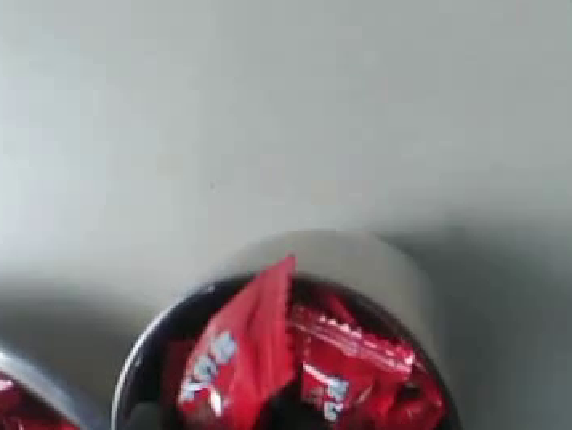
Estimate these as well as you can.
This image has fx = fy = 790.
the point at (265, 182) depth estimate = 22 centimeters
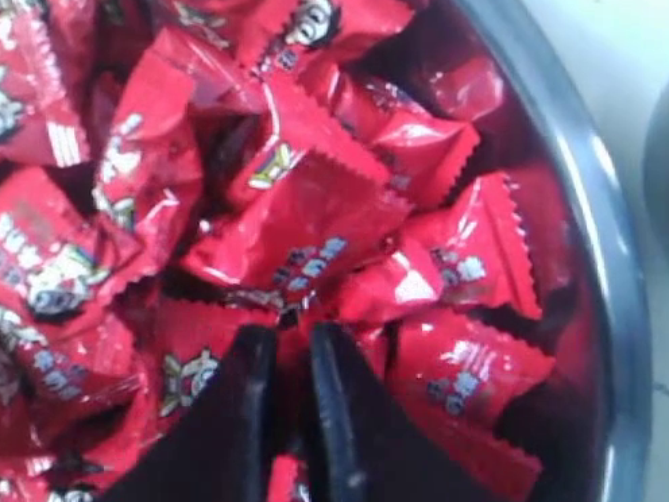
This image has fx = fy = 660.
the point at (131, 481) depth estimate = 7 centimeters
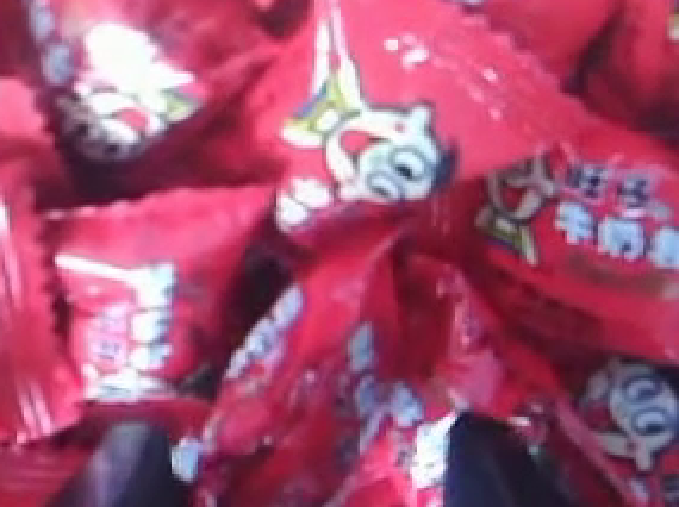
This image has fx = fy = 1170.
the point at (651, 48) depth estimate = 11 centimeters
